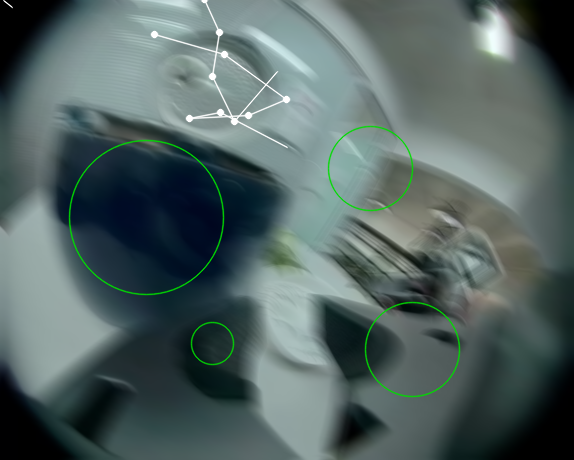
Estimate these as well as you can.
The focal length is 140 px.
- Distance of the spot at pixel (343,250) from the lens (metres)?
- Its depth is about 2.13 m.
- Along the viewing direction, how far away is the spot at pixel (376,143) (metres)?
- Depth: 1.54 m.
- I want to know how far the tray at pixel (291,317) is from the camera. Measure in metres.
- About 0.24 m from the camera.
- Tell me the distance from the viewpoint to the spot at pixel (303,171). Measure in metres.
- It's about 1.20 m away.
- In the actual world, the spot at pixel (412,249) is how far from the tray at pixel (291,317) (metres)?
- 5.76 m
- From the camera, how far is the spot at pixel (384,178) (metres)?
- 3.99 m or so.
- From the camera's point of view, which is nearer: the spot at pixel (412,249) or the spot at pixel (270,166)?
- Closer: the spot at pixel (270,166)
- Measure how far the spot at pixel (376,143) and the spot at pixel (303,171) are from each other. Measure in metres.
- Close to 1.33 m.
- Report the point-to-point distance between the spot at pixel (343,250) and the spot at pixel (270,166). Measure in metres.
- The distance is about 1.74 m.
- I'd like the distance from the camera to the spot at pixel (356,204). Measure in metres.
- About 1.82 m.
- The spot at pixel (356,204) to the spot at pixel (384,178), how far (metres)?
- Approximately 3.50 m.
